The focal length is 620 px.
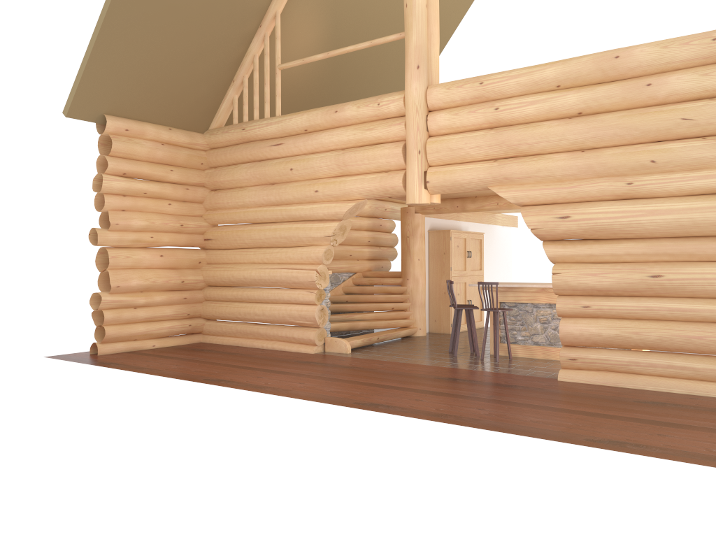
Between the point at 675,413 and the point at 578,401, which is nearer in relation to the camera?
the point at 675,413

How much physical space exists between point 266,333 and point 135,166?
4009 mm

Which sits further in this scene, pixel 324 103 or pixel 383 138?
pixel 324 103

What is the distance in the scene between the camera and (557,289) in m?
8.69

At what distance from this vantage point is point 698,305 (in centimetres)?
766

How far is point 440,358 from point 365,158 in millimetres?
3663

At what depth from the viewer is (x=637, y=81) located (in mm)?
8125

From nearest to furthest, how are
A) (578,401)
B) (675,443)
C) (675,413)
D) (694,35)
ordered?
1. (675,443)
2. (675,413)
3. (578,401)
4. (694,35)

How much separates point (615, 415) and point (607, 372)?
1.82 m

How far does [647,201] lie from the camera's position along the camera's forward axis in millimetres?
8017

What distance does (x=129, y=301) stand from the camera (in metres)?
11.7

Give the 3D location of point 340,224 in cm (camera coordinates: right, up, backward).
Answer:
(-31, 80, -1118)

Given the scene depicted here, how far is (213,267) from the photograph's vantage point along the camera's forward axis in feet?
42.4

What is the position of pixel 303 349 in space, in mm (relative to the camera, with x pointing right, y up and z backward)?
(-997, -1499, -11414)

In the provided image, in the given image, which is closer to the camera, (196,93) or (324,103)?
(196,93)

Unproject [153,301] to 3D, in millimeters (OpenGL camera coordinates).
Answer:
(-3989, -634, -12093)

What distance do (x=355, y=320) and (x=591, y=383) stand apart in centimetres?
575

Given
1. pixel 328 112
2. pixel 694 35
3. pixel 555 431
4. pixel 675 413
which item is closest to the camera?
pixel 555 431

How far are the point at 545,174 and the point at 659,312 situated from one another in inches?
94.7

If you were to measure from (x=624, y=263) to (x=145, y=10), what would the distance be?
863 centimetres

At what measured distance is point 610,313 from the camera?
27.1 feet

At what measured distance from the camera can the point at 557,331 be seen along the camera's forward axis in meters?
10.4

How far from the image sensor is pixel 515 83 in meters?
9.06
